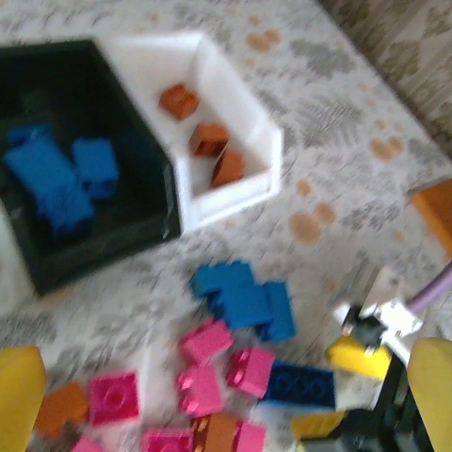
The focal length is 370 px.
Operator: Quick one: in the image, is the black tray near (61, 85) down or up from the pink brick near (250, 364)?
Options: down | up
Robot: up
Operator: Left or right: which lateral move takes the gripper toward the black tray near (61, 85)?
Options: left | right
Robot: left
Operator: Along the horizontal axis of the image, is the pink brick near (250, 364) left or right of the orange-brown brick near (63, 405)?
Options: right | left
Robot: right
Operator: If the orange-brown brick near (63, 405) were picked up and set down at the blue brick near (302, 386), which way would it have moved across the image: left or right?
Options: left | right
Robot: right
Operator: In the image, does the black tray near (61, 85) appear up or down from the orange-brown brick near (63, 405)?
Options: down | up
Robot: up
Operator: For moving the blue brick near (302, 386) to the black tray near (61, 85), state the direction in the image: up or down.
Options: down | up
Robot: up
